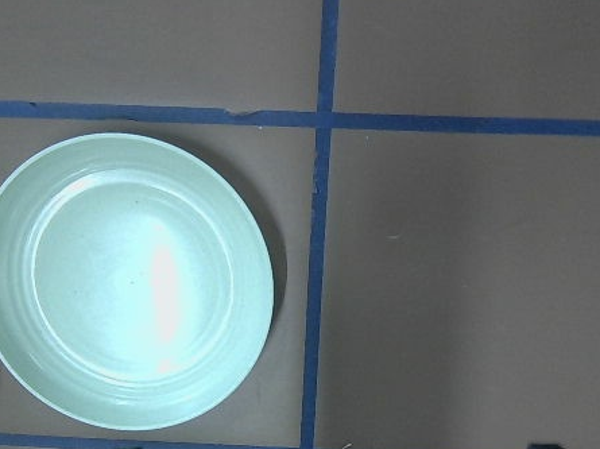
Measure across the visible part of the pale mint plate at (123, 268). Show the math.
True size ~ 19.5 cm
Opposite edges: (123, 134), (123, 429)
Size in pixels = 429 - 134 = 295 px
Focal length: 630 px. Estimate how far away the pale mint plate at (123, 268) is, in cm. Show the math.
Depth = focal length * true size / size in pixels = 630 * 19.5 / 295 = 41.6 cm
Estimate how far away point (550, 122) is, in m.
0.40
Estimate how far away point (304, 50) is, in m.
0.39
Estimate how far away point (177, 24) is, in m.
0.39
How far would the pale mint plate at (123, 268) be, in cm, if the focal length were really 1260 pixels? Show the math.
Depth = focal length * true size / size in pixels = 1260 * 19.5 / 295 = 83.3 cm
